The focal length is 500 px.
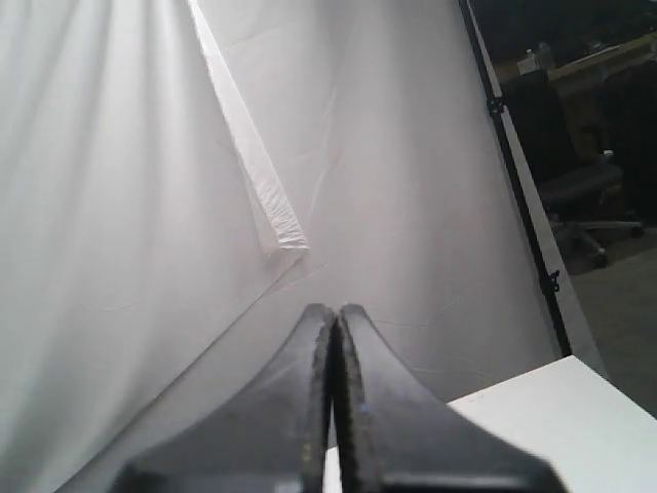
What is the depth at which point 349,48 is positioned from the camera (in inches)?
43.61

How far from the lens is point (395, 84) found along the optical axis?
1121mm

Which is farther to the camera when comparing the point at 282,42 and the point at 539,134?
the point at 539,134

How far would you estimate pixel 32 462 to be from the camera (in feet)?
3.485

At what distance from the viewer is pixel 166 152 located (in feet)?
3.546

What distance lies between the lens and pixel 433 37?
43.85 inches

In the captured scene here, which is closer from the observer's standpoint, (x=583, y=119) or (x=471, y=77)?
(x=471, y=77)

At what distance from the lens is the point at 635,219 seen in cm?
313.8

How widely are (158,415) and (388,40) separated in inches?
37.99

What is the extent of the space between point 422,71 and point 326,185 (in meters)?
0.327

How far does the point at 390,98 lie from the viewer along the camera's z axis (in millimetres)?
1124

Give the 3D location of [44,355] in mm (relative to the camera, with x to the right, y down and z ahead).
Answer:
(-585, 267, 1054)

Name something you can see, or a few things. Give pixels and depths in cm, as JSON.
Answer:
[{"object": "backdrop", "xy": [155, 205], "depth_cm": 108.8}]

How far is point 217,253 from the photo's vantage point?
111.9cm

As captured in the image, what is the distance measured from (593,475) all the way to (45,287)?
1.010 m

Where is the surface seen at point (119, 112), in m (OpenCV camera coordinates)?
(-0.432, -0.236, 1.056)

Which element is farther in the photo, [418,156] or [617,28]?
[617,28]

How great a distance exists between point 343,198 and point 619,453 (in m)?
0.732
